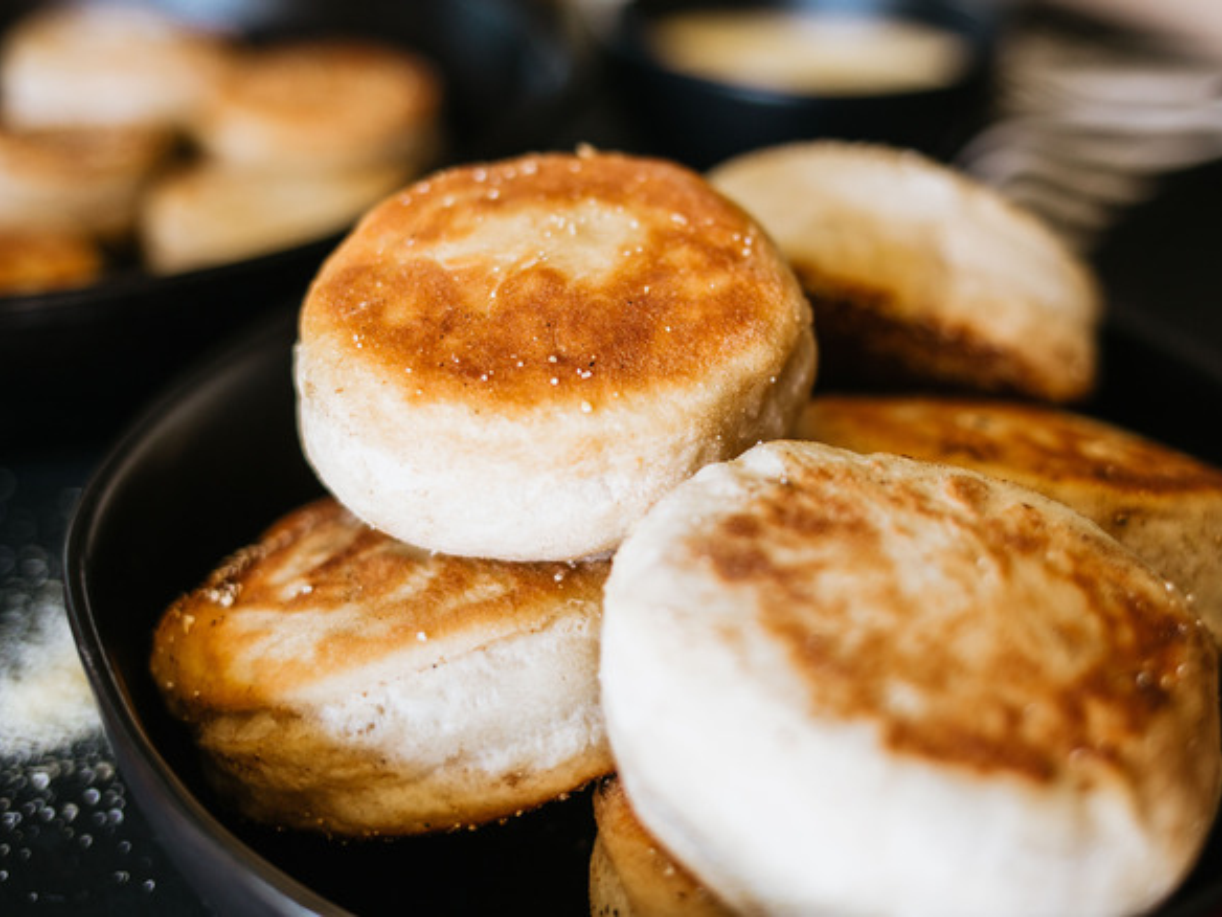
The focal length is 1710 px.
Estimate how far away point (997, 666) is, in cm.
24.0
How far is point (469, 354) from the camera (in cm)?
27.4
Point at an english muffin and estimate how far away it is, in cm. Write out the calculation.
Location: (542, 352)
Endpoints: (300, 411), (802, 294)
Size in the image = √((802 − 300)² + (411 − 294)²) = 515 px
Actual size ≈ 8.4 cm
Depth = focal length × actual size ÷ size in the image = 1710 × 8.4 ÷ 515 = 27.9 cm
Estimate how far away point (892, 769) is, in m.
0.224
